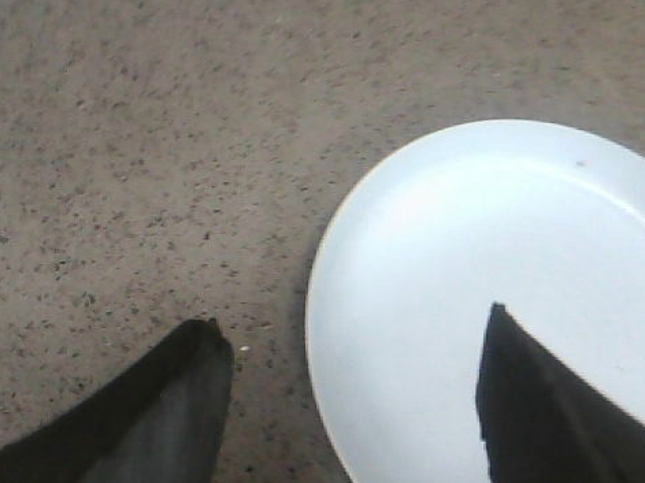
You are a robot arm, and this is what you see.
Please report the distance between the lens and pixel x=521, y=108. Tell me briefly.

Depth: 31.1 centimetres.

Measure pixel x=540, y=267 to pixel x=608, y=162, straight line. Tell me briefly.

5.8 centimetres

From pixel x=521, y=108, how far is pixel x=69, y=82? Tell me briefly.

Best guess: 19.9 centimetres.

